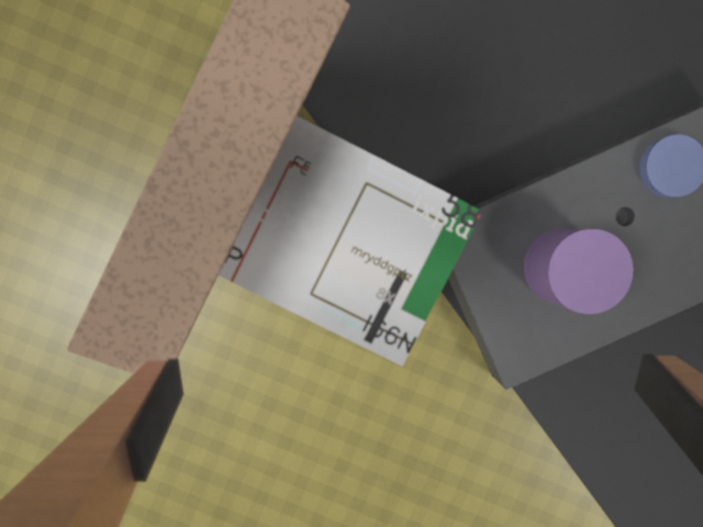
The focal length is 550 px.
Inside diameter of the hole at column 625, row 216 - 1.0 cm
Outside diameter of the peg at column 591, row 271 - 3.7 cm
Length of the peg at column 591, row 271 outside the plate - 3.2 cm
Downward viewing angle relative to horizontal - 86°
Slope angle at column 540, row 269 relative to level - 90°
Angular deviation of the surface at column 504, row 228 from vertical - 90°
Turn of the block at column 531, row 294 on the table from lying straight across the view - 24°
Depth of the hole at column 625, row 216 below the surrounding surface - 0.7 cm
